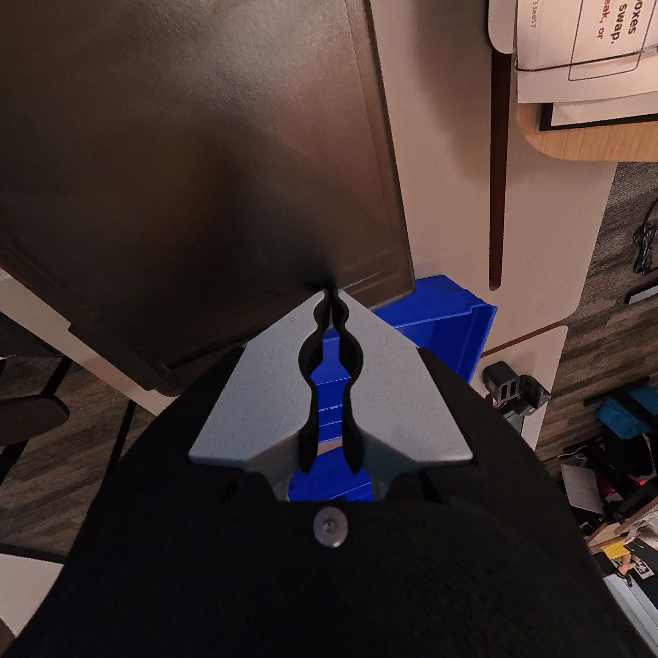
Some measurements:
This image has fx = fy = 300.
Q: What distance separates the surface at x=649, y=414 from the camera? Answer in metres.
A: 2.394 m
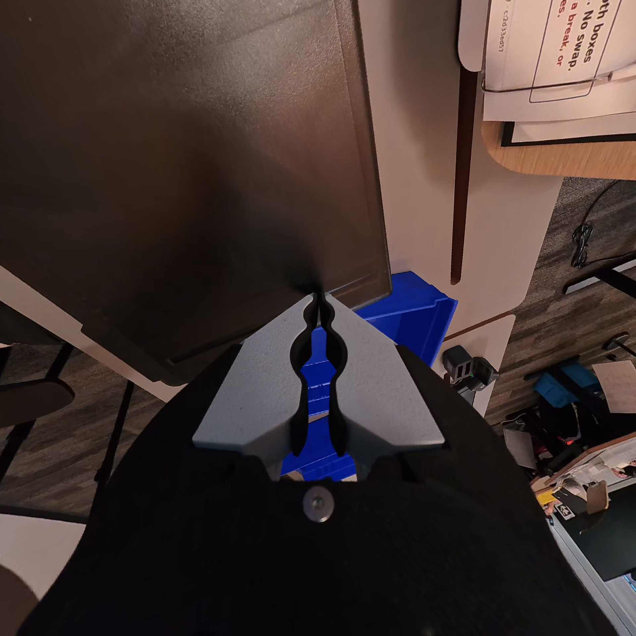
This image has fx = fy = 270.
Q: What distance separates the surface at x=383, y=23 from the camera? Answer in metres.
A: 0.244 m
